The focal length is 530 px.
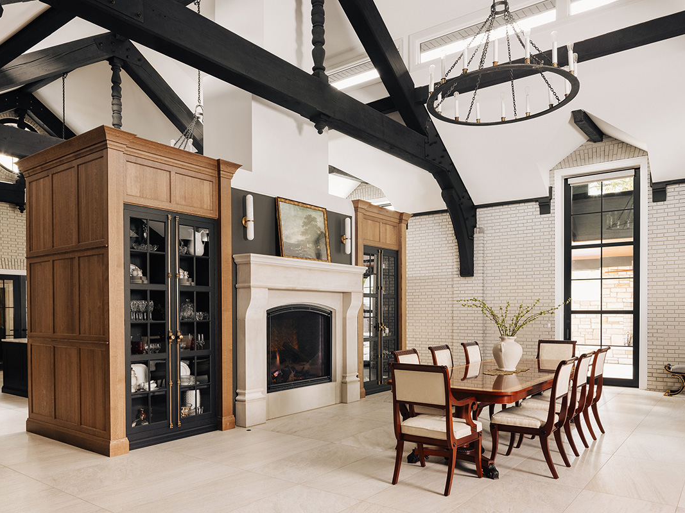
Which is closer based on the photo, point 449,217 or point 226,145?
point 226,145

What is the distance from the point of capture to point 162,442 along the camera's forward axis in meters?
4.97

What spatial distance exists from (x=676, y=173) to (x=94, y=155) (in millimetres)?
7932

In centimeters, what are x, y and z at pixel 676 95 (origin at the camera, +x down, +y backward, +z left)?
(-209, -697, -433)

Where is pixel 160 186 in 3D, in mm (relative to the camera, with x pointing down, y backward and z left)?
(-677, -5073, 1757)

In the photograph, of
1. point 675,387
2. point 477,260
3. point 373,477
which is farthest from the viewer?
point 477,260

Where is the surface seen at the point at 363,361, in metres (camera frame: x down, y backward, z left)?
(1.50, -7.51, -0.29)

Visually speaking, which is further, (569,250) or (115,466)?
(569,250)

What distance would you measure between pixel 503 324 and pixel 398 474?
2490mm

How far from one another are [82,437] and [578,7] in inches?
291

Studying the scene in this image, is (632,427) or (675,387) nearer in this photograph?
(632,427)

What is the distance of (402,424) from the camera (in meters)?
3.99

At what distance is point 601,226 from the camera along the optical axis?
9.01m

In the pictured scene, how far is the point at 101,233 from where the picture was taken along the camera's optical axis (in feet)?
15.3

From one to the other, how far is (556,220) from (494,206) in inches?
43.1

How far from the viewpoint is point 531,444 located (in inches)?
196

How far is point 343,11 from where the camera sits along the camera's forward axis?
7681mm

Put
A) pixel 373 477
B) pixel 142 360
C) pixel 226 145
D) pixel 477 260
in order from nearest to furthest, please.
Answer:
pixel 373 477 < pixel 142 360 < pixel 226 145 < pixel 477 260

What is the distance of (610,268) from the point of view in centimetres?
889

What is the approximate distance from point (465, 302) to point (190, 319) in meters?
6.01

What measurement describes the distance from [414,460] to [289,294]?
2552 millimetres

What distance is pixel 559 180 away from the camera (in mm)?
9205

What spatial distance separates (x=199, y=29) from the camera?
14.3 ft
